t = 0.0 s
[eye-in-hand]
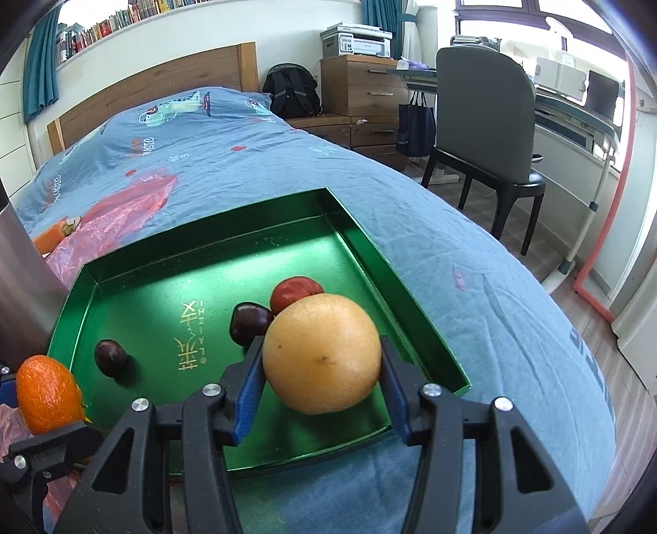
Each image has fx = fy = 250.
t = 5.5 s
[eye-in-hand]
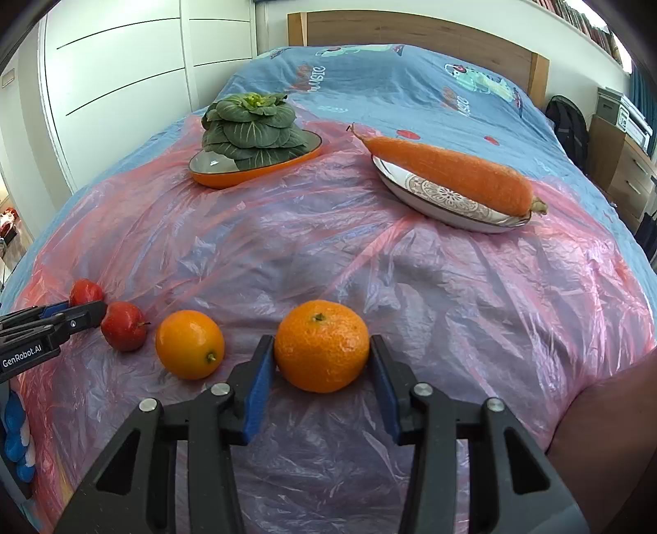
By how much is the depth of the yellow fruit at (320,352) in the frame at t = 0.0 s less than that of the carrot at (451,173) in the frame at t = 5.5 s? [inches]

5

